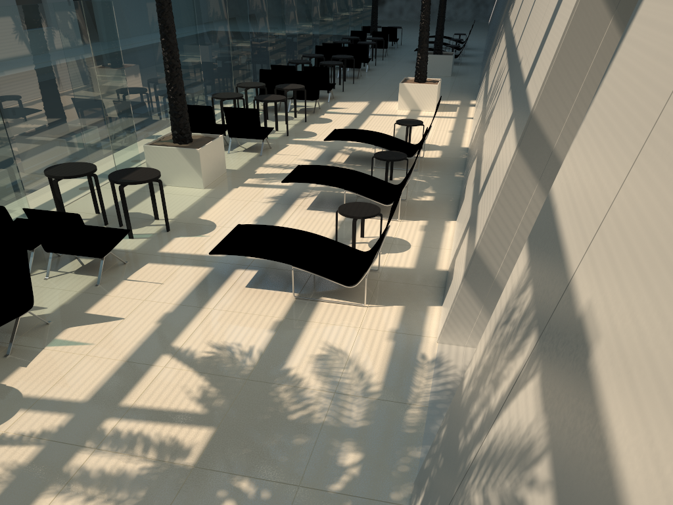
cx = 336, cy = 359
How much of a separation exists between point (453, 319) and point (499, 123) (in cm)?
278

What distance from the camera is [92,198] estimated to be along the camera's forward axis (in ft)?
27.8

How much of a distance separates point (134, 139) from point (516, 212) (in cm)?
728

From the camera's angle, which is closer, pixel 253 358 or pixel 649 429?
pixel 649 429

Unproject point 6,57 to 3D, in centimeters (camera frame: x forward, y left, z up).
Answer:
(740, 426, 389)

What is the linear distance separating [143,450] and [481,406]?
2.80 metres

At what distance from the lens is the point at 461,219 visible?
771cm

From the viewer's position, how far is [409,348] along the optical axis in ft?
18.6

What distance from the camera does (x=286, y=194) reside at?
371 inches

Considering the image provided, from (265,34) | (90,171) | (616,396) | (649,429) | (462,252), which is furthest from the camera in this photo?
(265,34)

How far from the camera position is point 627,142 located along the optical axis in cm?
190

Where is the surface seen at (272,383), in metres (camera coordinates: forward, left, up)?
(5.17, 0.58, -0.22)

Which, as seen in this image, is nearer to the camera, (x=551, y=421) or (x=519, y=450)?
(x=551, y=421)

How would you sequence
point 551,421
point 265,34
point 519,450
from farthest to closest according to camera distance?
1. point 265,34
2. point 519,450
3. point 551,421

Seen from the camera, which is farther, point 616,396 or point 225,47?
point 225,47

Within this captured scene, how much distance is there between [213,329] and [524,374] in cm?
423

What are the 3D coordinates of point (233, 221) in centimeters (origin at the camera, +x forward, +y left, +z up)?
(843, 151, 203)

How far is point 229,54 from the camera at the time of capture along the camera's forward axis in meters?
13.8

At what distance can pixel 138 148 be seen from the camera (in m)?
9.74

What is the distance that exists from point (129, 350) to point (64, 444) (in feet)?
4.42

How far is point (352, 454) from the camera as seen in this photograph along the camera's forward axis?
443 cm

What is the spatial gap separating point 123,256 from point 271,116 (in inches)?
332

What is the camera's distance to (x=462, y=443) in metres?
2.94
